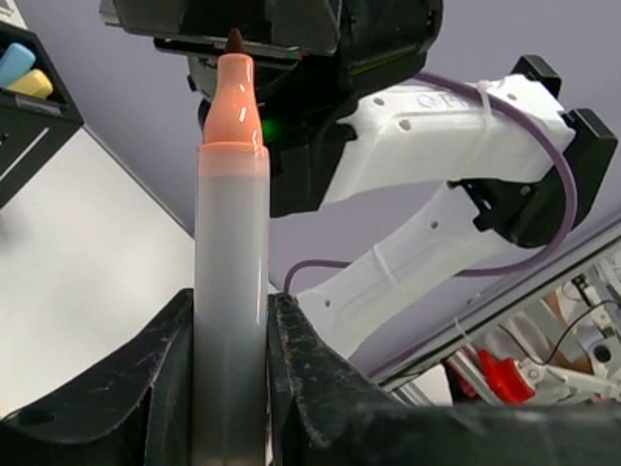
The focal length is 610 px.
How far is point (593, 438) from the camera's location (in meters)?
0.035

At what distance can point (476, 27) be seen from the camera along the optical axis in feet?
2.463

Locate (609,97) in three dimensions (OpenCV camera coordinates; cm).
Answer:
(36.6, -16.7, 78.1)

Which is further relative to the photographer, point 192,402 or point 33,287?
point 33,287

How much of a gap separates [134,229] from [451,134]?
0.448m

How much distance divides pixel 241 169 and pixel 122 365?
43 mm

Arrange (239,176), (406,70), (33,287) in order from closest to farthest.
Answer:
(239,176), (406,70), (33,287)

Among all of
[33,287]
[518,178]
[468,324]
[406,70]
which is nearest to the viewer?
[406,70]

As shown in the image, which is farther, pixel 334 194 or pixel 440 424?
pixel 334 194

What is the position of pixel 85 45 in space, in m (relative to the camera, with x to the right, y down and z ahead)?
(-0.294, -0.244, 0.773)

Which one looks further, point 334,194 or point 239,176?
point 334,194

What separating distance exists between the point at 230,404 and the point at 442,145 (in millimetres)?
306

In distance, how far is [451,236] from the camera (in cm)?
50.5

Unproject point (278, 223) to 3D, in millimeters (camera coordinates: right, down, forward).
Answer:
(-47, -13, 876)

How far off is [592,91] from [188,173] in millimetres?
529

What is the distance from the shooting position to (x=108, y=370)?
88mm

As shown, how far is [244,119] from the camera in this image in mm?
118

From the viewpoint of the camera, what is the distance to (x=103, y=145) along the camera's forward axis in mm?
783

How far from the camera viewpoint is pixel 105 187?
71.8 centimetres

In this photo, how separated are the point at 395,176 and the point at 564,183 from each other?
0.133 m

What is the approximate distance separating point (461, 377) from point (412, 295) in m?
1.081

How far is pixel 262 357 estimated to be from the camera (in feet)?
0.323

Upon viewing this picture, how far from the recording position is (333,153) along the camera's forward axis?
0.339 meters
